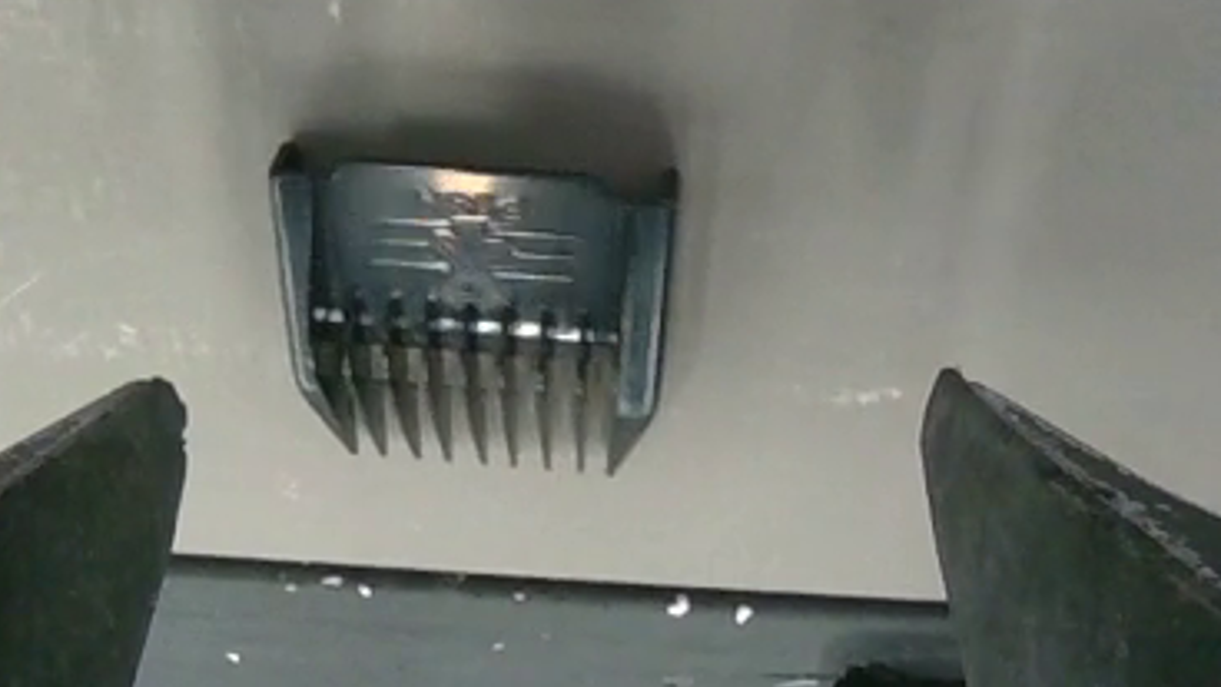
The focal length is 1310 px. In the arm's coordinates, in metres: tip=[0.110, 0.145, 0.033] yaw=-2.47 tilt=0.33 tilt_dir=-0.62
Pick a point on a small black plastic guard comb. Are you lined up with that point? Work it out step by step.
Small black plastic guard comb: pixel (489, 306)
Where the gripper would land: (569, 316)
Error right in the image ≈ -0.010 m
Error up in the image ≈ 0.000 m
Image right, in the arm's axes = (cos(yaw), sin(yaw)) = (cos(-2.47), sin(-2.47)) = (-0.783, -0.622)
Image up, in the arm's axes = (-sin(yaw), cos(yaw)) = (0.622, -0.783)
Move = error right · image right + error up · image up = -0.010 · (-0.783, -0.622) + 0.000 · (0.622, -0.783) = (0.008, 0.006) m
Target = tip + move = (0.110, 0.145) + (0.008, 0.006) = (0.118, 0.151) m
Distance to move = √(0.008² + 0.006²) = 0.010 m
Lined up (within 0.02 m)? 0.010 < 0.02, so yes
